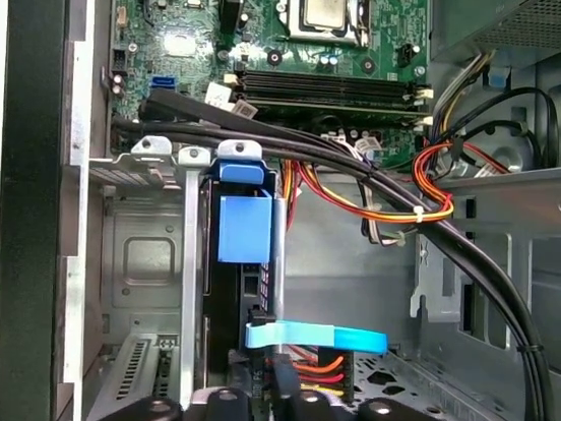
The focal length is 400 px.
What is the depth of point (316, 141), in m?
0.247
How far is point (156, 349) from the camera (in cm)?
27.0
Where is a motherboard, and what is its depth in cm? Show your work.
Location: (318, 43)
Edges: (110, 62), (426, 62)
Size in pixels = 426 - 110 = 316 px
Actual size ~ 24.6 cm
Depth = focal length * actual size / size in pixels = 400 * 24.6 / 316 = 31.1 cm
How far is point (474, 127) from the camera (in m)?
0.332
